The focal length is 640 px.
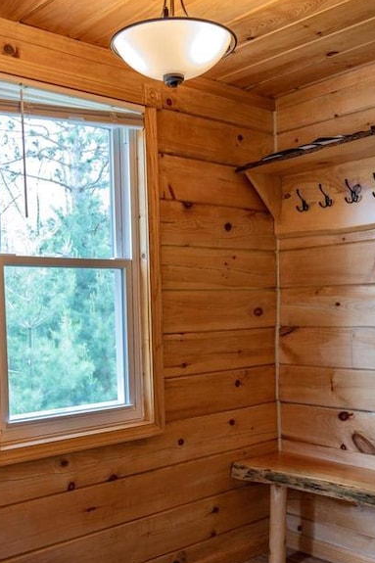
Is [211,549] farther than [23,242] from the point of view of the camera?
Yes

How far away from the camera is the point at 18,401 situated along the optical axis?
2.41 metres

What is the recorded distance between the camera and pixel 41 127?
251 centimetres

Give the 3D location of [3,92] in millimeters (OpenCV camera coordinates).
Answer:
(-666, -680, 2404)

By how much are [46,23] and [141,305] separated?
1.14 metres

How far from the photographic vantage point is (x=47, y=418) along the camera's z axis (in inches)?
96.2

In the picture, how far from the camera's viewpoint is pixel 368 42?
270 centimetres

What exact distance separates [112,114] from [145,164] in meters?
0.24

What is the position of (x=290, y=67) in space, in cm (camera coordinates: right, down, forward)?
(46, -95, 294)

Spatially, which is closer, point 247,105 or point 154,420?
point 154,420

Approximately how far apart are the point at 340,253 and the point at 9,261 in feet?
5.00

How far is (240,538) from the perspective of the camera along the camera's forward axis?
10.1 feet

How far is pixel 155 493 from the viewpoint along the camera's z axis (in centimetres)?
273

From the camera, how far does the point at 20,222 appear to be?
2.44 metres

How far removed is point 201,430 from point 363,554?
959 millimetres

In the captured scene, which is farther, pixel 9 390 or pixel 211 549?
pixel 211 549

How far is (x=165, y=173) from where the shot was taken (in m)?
2.86

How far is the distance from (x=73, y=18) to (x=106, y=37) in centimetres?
21

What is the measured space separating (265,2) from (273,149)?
3.64ft

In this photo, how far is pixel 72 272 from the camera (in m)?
2.58

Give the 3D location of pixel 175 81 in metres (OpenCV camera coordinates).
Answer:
(-0.04, -0.62, 2.08)
